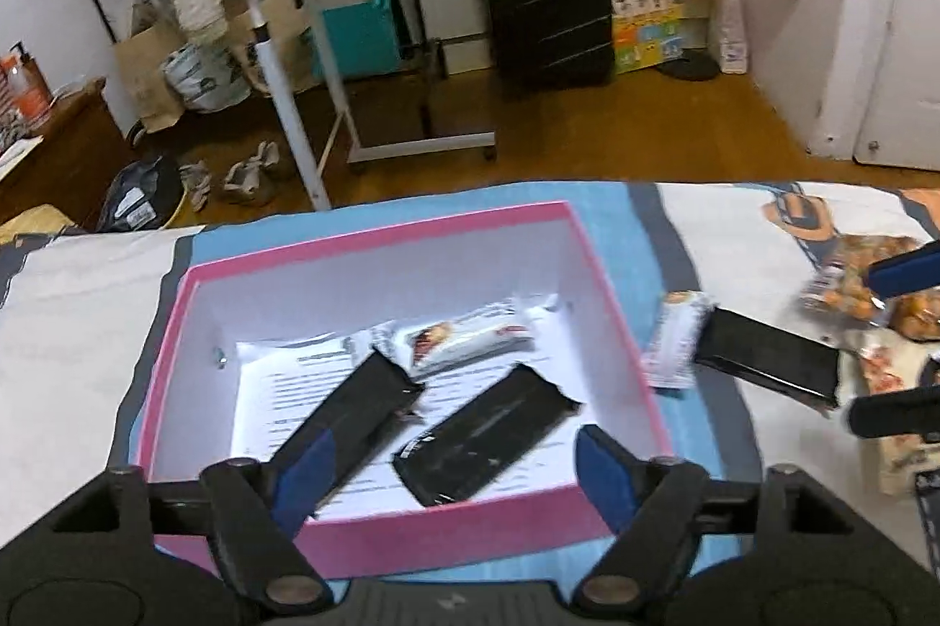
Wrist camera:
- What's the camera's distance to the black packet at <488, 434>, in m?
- 0.369 m
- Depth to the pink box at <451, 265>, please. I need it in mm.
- 406 mm
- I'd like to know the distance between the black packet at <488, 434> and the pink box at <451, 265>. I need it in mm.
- 128 mm
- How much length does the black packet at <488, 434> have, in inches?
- 5.0 in
